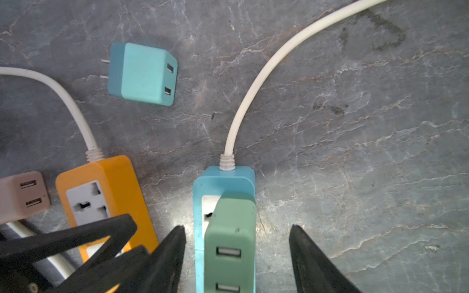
Question: Give me the signed offset of the blue power strip from the camera along each of the axes x right, y down, z forward, in cm.
Answer: (-2.9, 4.5, 12.8)

